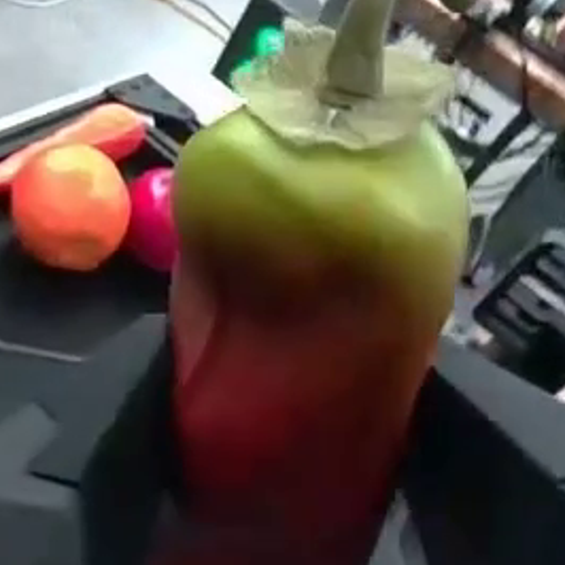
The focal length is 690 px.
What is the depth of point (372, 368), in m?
0.076
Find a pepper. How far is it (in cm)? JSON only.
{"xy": [313, 311], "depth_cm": 7.4}
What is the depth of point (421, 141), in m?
0.076
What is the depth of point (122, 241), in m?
0.440
